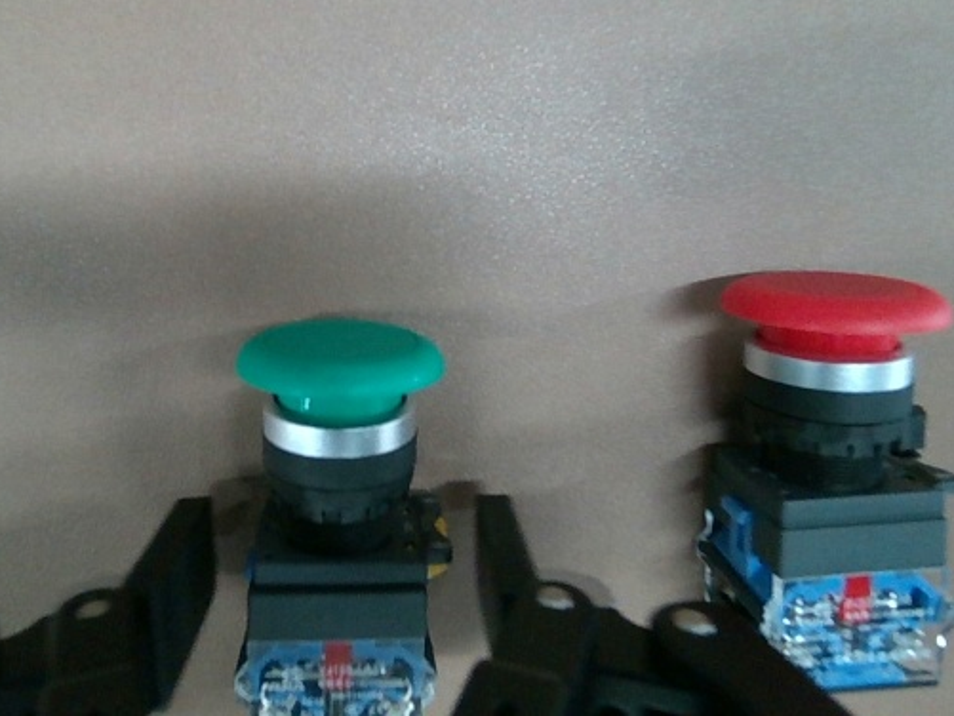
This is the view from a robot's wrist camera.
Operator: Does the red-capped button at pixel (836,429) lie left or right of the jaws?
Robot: right
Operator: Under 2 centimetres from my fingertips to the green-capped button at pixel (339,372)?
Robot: no
